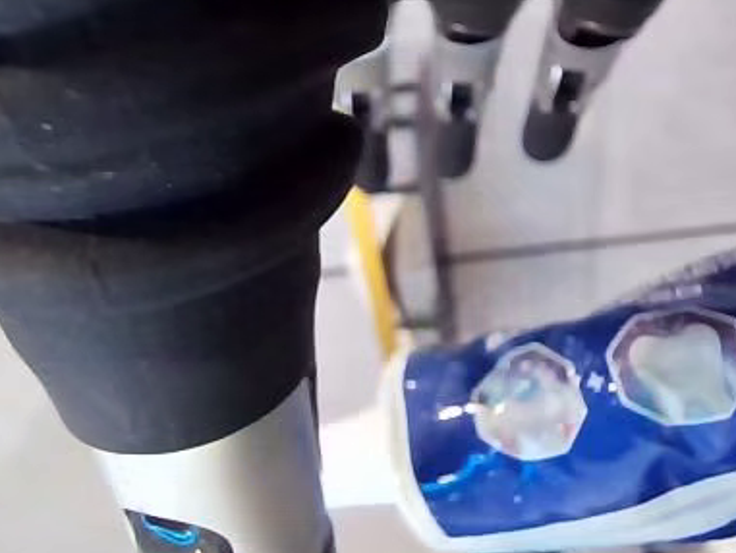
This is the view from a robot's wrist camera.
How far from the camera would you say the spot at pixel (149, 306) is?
Somewhere near 6.7cm.
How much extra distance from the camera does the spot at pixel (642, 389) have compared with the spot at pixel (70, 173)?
Roughly 4.2cm farther from the camera.
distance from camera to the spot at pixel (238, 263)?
Around 6.9cm.
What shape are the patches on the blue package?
They are roughly octagonal.
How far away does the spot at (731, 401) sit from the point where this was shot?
The camera is 8.6cm from the spot at (731, 401).
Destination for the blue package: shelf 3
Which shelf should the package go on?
Shelf 3
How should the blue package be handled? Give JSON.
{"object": "blue package", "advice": "grip it gently and avoid tearing the shiny wrapping"}
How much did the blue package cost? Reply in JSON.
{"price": null, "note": "can't tell from the photo"}
